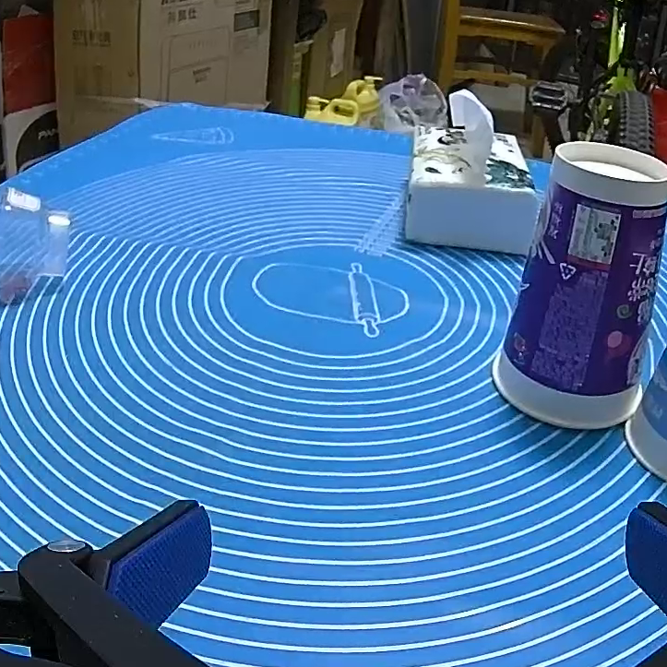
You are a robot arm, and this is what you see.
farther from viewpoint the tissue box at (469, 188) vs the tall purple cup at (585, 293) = tissue box
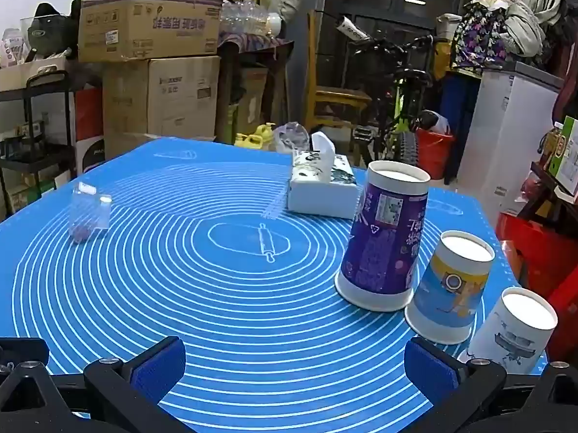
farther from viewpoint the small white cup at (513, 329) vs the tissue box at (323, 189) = tissue box
